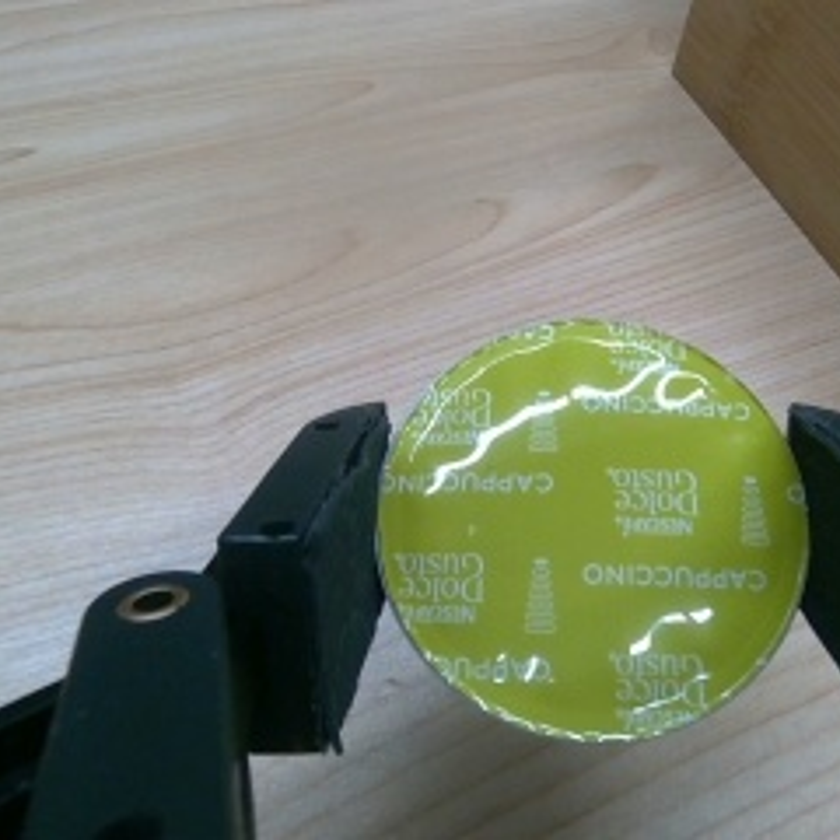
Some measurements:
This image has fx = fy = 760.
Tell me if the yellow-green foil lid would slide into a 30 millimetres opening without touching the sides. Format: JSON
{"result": false}

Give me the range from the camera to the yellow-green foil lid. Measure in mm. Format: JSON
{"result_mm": 79}

